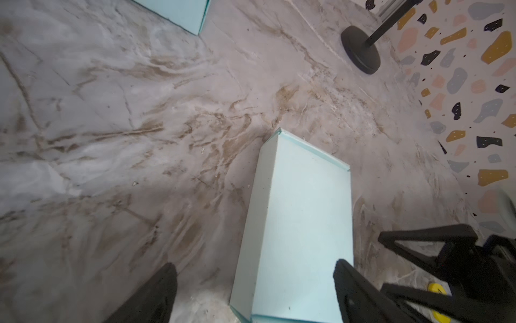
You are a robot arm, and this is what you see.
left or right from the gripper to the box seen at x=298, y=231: Right
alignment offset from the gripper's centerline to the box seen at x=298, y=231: Right 4.0 cm; down 2.7 cm
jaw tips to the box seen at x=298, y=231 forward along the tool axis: 5.6 cm
